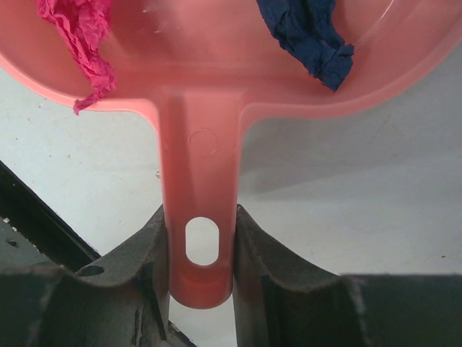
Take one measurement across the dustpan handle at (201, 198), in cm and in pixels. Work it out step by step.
Real size ≈ 2.5 cm
Edge pixels: (163, 198), (236, 199)
Size in pixels = sqrt((236 - 163)^2 + (199 - 198)^2) = 73 px
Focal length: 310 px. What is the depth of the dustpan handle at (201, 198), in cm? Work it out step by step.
Depth = focal length * real size / size in pixels = 310 * 2.5 / 73 = 10.6 cm
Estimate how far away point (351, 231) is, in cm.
16.7
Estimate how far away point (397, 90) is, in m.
0.08
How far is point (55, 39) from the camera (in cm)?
10.4
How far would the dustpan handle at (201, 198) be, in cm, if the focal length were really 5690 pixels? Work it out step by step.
Depth = focal length * real size / size in pixels = 5690 * 2.5 / 73 = 194.9 cm
